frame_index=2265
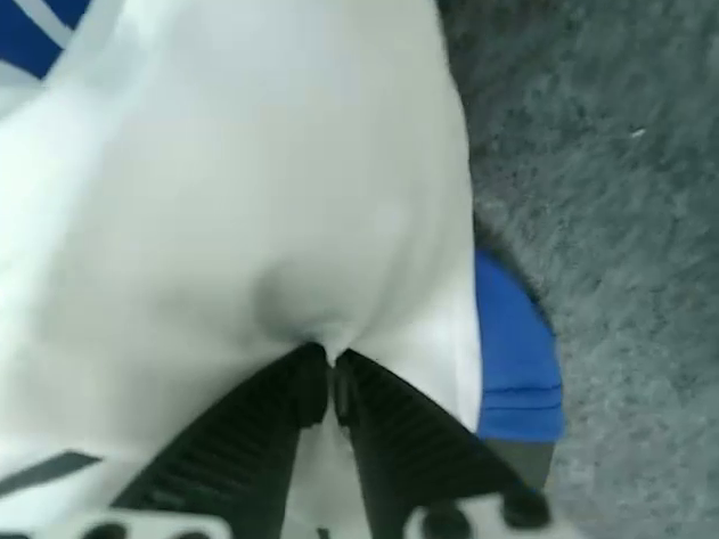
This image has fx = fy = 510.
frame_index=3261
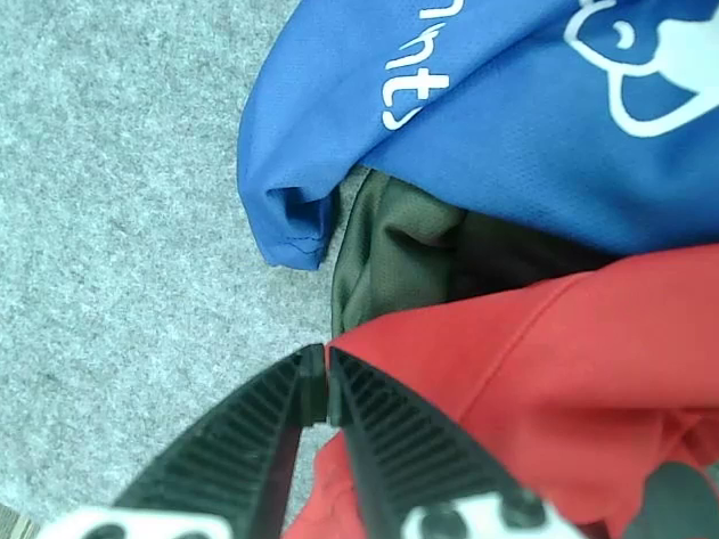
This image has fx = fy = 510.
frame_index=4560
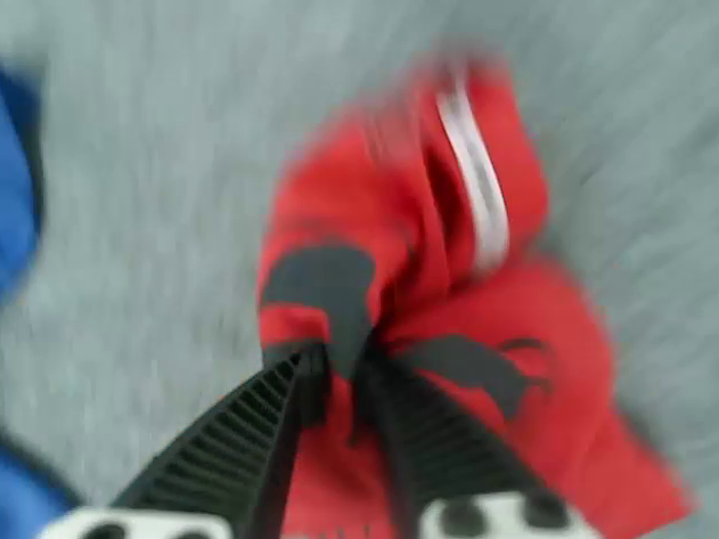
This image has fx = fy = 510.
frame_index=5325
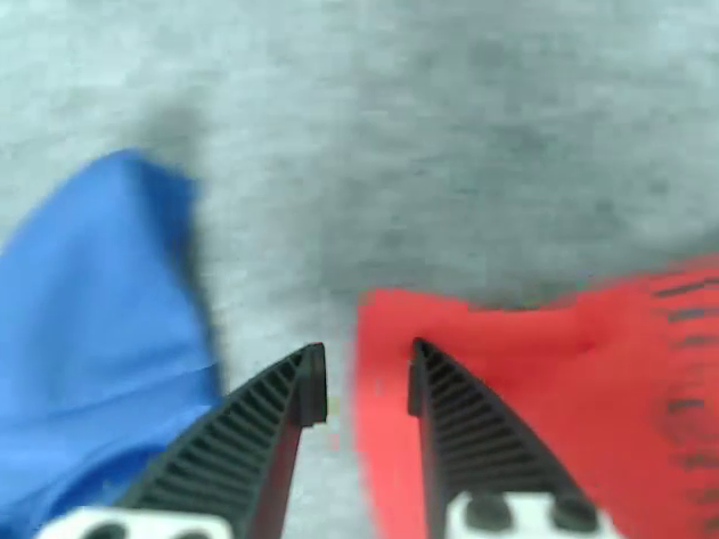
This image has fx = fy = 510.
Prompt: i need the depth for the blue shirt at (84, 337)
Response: around 12.7 cm

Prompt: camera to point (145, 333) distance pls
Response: around 13.3 cm

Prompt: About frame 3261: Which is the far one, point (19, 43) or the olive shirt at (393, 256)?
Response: point (19, 43)

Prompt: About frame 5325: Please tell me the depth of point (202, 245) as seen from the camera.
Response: around 15.0 cm

